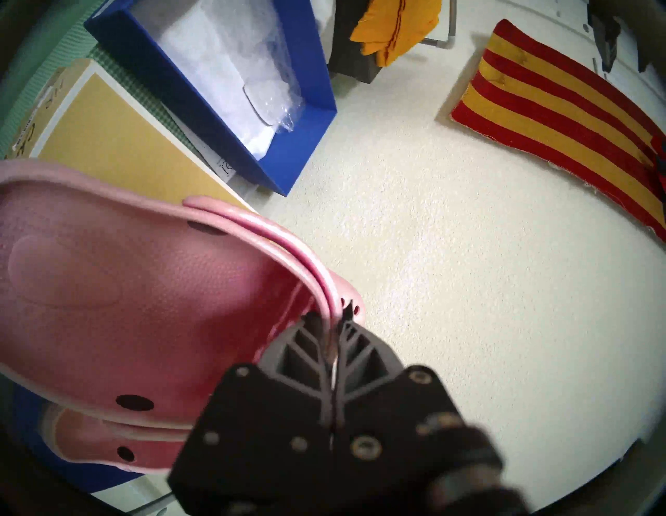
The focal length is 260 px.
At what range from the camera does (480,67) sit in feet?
1.361

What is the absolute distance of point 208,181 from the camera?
217mm

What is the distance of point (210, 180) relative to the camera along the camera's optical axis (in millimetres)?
218

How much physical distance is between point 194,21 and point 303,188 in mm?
283

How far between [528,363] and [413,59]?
594 millimetres

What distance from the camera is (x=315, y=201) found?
42.9cm

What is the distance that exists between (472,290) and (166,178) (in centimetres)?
37.9

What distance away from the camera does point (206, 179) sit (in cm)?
21.6

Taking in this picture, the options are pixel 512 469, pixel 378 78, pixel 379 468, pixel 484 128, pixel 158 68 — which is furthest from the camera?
pixel 378 78

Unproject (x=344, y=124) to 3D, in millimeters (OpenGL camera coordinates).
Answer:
(29, 242, -463)

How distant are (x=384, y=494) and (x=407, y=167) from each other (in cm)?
43.6

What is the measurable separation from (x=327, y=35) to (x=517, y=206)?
0.387 meters

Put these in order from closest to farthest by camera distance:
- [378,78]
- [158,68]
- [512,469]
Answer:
[158,68] → [512,469] → [378,78]

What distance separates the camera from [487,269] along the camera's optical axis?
1.129 ft

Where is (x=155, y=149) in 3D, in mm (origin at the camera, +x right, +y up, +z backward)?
(-121, 72, -161)

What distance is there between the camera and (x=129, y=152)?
14.5cm

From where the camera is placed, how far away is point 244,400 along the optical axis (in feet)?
0.209

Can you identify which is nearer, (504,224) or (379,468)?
(379,468)

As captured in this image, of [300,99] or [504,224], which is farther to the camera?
[300,99]

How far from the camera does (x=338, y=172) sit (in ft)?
1.434

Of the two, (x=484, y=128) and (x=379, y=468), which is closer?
(x=379, y=468)

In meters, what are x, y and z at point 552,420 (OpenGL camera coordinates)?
(0.305, -0.229, -0.267)

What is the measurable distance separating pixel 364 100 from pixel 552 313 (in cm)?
48.2
